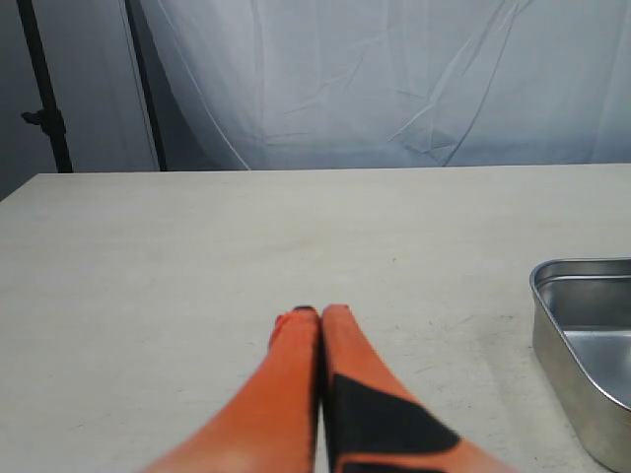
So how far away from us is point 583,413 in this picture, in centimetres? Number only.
29.5
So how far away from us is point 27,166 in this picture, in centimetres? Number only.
110.9
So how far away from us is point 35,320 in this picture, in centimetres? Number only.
42.9
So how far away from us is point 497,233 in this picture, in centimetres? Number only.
53.6
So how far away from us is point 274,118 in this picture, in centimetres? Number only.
74.2
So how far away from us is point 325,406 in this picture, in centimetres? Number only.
10.0
